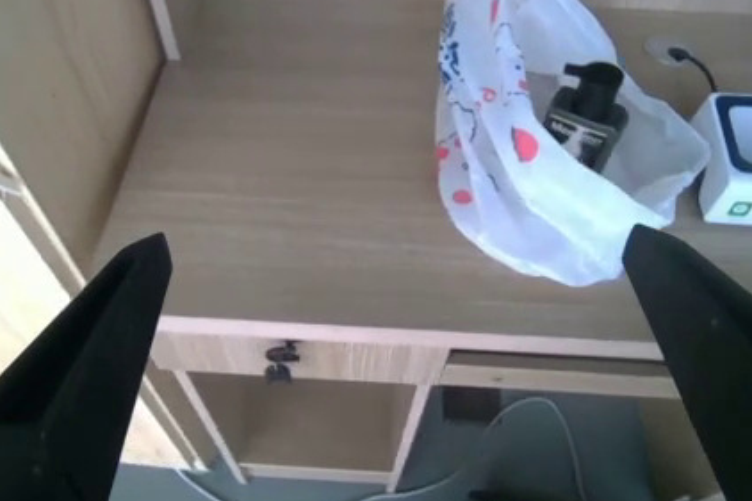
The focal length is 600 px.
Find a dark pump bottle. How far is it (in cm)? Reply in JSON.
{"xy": [590, 107], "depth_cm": 45.4}
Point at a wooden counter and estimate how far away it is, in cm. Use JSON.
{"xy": [269, 193], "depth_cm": 53.7}
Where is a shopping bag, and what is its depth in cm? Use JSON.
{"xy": [528, 156], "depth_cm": 44.2}
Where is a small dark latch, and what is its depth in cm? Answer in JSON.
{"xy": [284, 362], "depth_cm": 55.1}
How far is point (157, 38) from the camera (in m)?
0.622
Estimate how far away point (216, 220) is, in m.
0.520
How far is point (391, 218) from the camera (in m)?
0.523
